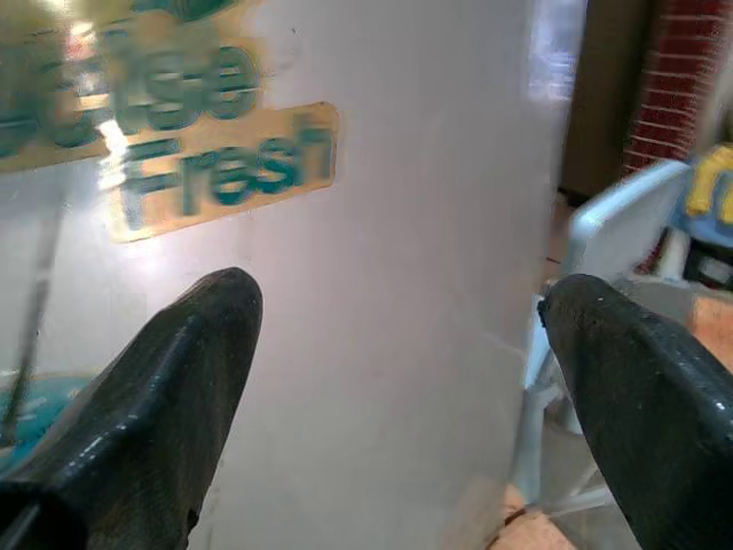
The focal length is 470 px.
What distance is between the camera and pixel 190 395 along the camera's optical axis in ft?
0.220

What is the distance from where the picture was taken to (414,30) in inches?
9.70

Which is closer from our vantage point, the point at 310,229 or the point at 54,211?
the point at 54,211

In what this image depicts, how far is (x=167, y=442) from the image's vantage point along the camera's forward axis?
6.2 centimetres

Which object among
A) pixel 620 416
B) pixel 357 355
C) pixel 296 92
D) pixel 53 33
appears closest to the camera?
pixel 620 416

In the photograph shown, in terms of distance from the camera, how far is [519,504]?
749 mm

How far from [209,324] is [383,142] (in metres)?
0.206

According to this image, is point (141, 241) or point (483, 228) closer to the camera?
point (141, 241)

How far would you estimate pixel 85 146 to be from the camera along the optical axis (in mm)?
175

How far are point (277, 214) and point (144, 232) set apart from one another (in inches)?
2.50

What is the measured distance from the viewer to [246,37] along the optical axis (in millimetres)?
194

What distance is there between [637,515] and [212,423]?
0.226 ft

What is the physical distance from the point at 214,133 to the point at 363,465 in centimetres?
28.9

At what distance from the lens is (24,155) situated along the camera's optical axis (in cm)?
16.5

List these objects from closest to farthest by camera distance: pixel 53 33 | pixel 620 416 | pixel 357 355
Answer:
pixel 620 416, pixel 53 33, pixel 357 355

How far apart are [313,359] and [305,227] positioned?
0.297 feet

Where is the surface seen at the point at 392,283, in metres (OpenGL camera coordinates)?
(0.017, -0.010, -0.315)

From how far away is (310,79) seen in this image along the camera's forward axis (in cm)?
21.9

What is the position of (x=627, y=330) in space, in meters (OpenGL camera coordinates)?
(0.042, -0.010, -0.074)

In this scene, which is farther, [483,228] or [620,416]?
[483,228]

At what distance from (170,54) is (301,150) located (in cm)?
7.2

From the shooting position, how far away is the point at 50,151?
0.169m

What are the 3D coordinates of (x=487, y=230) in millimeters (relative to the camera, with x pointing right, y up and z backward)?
(95, 30, -366)
